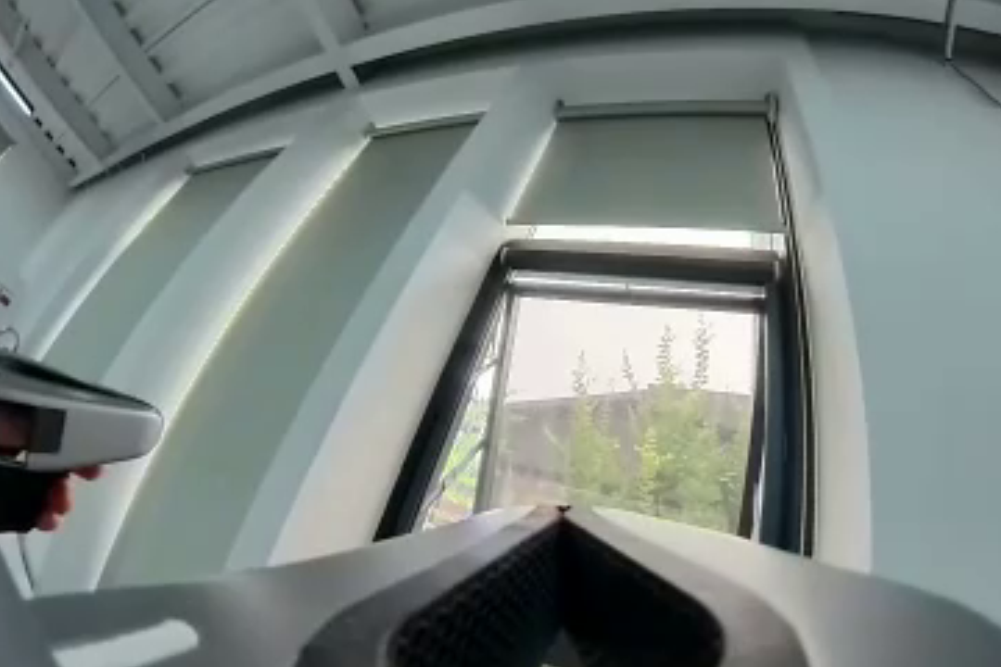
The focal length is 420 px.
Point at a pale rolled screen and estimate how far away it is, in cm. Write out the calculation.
Pixel: (663, 176)
Endpoints: (539, 164), (773, 172)
Apparent size = sqrt((773 - 539)^2 + (172 - 164)^2) = 234 px
True size ≈ 69.7 cm
Distance from the camera = focal length * true size / apparent size = 420 * 69.7 / 234 = 125.1 cm
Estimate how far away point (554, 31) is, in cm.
146.6
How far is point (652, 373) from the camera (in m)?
1.048
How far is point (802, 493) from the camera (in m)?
0.607
